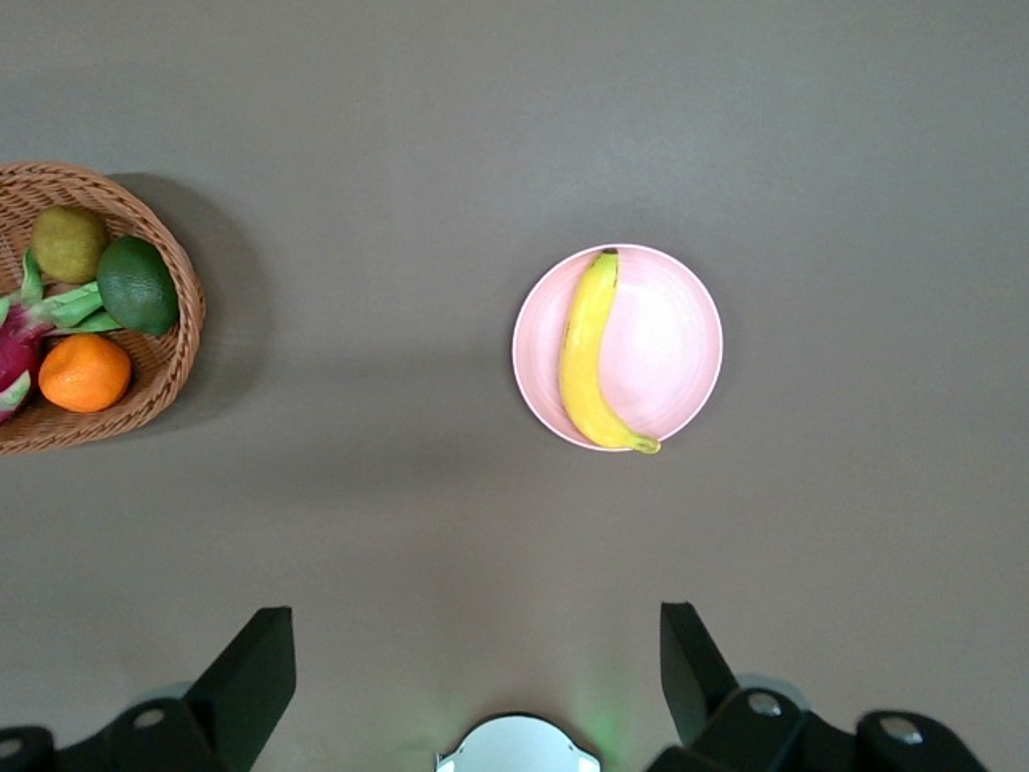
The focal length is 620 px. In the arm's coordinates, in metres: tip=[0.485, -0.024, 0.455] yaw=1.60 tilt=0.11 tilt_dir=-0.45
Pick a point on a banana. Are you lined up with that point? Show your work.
Banana: pixel (590, 414)
Going straight down, the gripper lands at: (524, 354)
Gap right in the image ≈ 0.062 m
Gap up in the image ≈ -0.054 m
Image right, in the arm's axes = (cos(yaw), sin(yaw)) = (cos(1.60), sin(1.60)) = (-0.029, 1.000)
Image up, in the arm's axes = (-sin(yaw), cos(yaw)) = (-1.000, -0.029)
Move = gap right × image right + gap up × image up = 0.062 × (-0.029, 1.000) + (-0.054) × (-1.000, -0.029) = (0.052, 0.064) m
New position = tip + move = (0.485, -0.024) + (0.052, 0.064) = (0.537, 0.040) m
Length of the move = √(0.052² + 0.064²) = 0.082 m
Lined up (within 0.02 m)? 0.082 ≥ 0.02, so no
